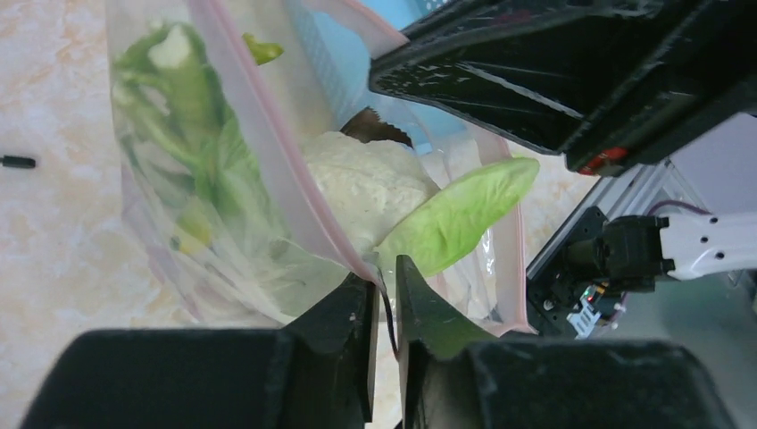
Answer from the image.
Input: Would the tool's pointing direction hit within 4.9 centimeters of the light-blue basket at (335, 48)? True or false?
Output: false
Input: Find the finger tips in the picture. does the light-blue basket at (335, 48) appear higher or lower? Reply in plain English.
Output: In the picture, the light-blue basket at (335, 48) appears higher than the finger tips.
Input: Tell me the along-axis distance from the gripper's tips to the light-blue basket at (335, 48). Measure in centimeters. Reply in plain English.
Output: Measured along the approach axis, the fingertips are short of the light-blue basket at (335, 48) by 32 centimeters.
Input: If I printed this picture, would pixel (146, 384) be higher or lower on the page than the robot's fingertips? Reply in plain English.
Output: In the picture, pixel (146, 384) appears lower than the robot's fingertips.
